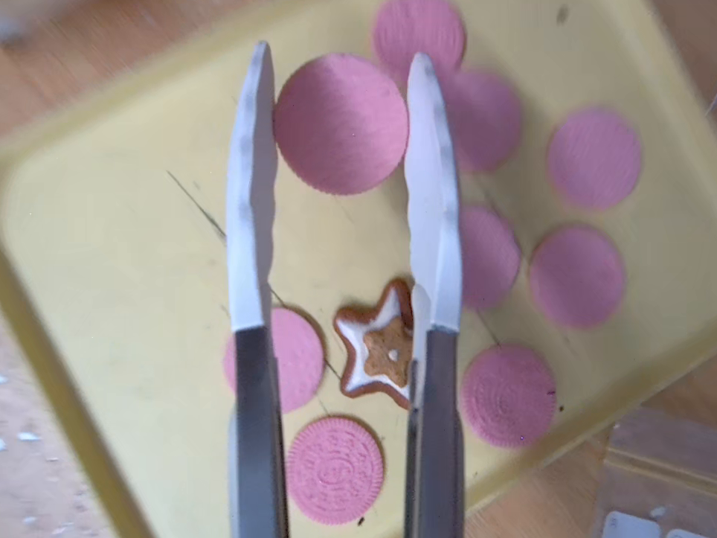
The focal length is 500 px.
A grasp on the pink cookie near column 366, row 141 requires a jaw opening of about 0.034 m.
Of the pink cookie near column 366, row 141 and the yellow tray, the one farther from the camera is the yellow tray.
